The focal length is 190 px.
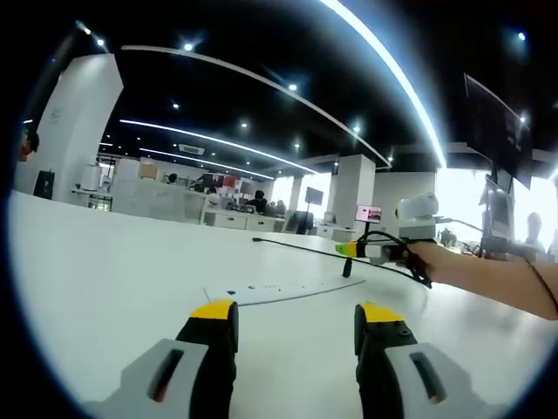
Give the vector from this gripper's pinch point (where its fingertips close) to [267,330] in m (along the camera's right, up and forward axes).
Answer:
(-0.021, -0.058, 0.024)

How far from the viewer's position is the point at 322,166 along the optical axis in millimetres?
6050

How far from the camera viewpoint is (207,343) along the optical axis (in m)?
0.07

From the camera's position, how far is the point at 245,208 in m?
3.26

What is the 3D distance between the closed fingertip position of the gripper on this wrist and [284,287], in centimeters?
14.9

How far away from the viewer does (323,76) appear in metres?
2.07

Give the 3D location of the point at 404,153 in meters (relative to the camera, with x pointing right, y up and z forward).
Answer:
(2.701, 1.486, 3.659)

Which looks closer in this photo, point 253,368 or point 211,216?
point 253,368

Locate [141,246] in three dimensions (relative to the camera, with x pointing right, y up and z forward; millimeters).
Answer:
(-298, -62, 269)

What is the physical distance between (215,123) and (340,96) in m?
3.02

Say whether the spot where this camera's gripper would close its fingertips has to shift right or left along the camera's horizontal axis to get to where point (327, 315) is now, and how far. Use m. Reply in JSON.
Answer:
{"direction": "right", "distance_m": 0.044}

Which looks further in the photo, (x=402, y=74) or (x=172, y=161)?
(x=172, y=161)

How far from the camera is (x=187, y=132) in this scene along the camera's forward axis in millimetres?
3943

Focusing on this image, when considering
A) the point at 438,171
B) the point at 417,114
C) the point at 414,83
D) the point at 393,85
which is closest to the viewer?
the point at 414,83

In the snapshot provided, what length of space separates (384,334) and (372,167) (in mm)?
4911

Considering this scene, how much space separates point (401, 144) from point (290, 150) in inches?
123.24

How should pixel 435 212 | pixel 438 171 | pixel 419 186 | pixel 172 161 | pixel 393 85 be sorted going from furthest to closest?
pixel 172 161, pixel 419 186, pixel 438 171, pixel 393 85, pixel 435 212

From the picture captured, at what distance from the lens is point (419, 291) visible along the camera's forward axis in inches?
11.06

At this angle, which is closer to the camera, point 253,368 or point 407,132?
point 253,368

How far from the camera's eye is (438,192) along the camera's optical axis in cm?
355.0

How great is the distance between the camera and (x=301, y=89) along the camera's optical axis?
2.46 metres

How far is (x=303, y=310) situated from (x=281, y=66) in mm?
2843

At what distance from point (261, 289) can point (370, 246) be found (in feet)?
0.62

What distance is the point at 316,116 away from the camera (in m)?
3.26

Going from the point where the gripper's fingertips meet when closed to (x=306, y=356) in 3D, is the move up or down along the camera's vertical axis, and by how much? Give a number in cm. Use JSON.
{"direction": "down", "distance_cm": 6.4}

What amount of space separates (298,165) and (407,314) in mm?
5966

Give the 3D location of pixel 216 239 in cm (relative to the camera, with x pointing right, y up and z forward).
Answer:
(-22.7, -7.3, 51.6)
